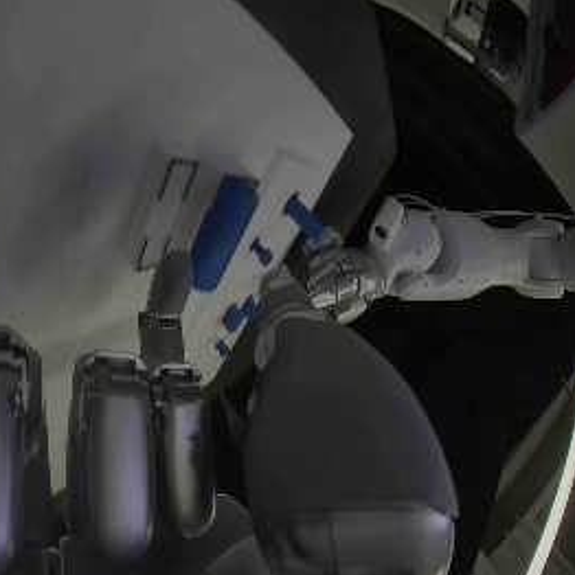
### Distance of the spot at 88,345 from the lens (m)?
0.154

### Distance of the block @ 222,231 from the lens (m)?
0.165

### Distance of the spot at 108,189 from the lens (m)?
0.113

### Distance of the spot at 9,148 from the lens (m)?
0.064

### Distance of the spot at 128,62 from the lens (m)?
0.089

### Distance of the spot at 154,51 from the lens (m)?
0.096

